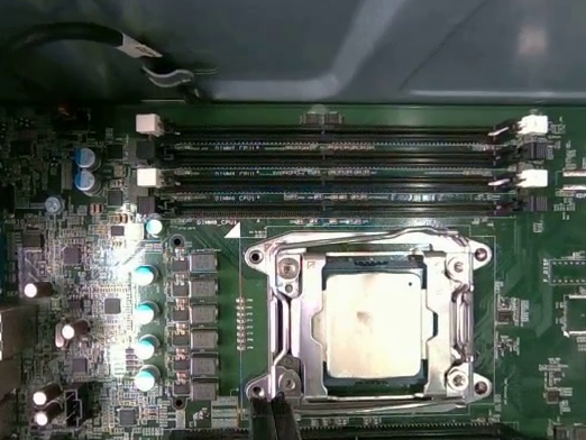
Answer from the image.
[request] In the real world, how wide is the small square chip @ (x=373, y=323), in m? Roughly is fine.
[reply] 0.04 m
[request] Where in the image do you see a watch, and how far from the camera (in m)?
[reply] Watch not found
